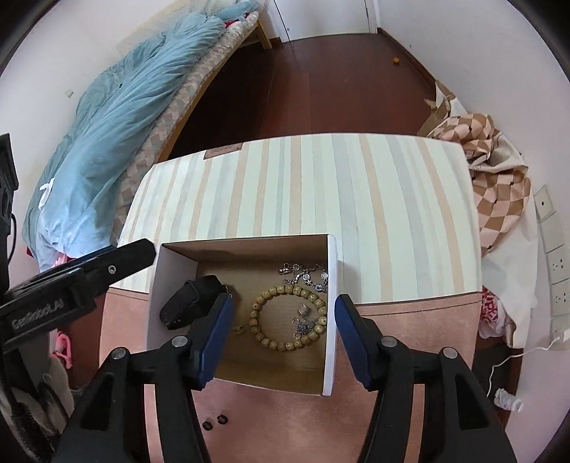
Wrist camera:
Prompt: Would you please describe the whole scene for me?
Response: The camera looks down past a dark gripper at a striped surface in a room with a dark reddish-brown floor. An open box on it holds several small items. There is blue bedding on the left, with checked fabric and white wall sockets on the right.

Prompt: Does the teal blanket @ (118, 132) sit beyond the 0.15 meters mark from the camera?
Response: Yes

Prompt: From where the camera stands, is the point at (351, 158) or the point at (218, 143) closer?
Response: The point at (351, 158)

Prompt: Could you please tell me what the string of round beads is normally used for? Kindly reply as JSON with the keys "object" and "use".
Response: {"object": "beaded bracelet", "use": "worn around the wrist as jewellery"}

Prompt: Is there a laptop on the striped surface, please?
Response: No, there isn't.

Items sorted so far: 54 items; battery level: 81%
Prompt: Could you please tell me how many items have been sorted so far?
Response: So far, 54 items have been sorted.

